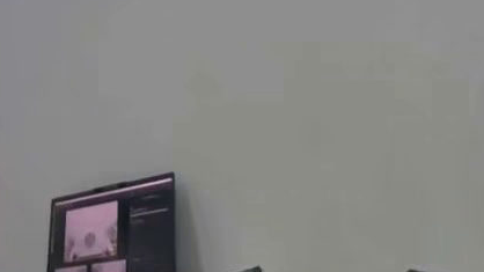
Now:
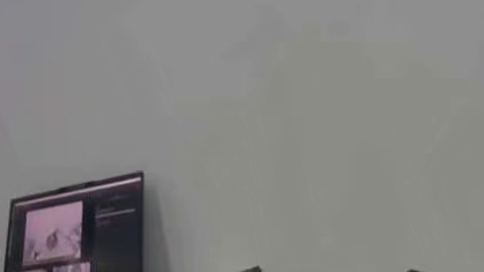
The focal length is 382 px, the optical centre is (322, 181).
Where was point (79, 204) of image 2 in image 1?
[114, 203]
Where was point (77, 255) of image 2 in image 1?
[113, 252]
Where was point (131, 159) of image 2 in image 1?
[160, 160]
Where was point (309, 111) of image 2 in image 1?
[336, 112]
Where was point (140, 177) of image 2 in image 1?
[171, 178]
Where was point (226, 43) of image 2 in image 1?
[252, 45]
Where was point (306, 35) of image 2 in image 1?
[332, 35]
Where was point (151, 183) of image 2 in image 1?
[182, 183]
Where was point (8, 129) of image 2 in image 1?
[48, 131]
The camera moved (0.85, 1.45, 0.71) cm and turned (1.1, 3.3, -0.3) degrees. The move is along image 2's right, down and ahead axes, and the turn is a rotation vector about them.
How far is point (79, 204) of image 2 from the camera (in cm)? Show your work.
In image 1: (114, 203)
Lens distortion: small
With the camera's turn undone = (114, 203) rotated by (-1.1, -3.3, 0.3) degrees = (84, 210)
Shift in y = 210 − 204 = 6 px, too small to triangulate
Depth by eye ≈ 79.2 cm
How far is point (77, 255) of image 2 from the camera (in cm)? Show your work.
In image 1: (113, 252)
Lens distortion: small
With the camera's turn undone = (113, 252) rotated by (-1.1, -3.3, 0.3) degrees = (82, 261)
Shift in y = 261 − 255 = 6 px, too small to triangulate
Depth by eye ≈ 77.1 cm
